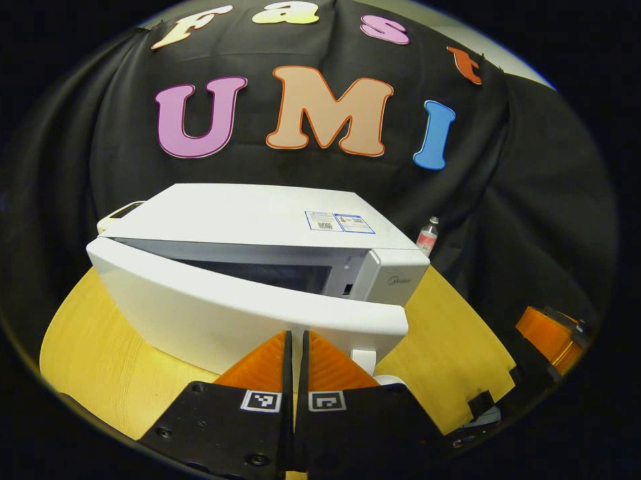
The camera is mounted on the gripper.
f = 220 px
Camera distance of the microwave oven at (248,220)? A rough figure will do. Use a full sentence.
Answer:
Measured from the camera, the microwave oven at (248,220) is 0.24 metres away.
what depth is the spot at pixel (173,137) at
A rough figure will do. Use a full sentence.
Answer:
Judging by eye, the spot at pixel (173,137) is 0.47 metres from the camera.
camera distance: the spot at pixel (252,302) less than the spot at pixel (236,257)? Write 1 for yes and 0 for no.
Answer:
1
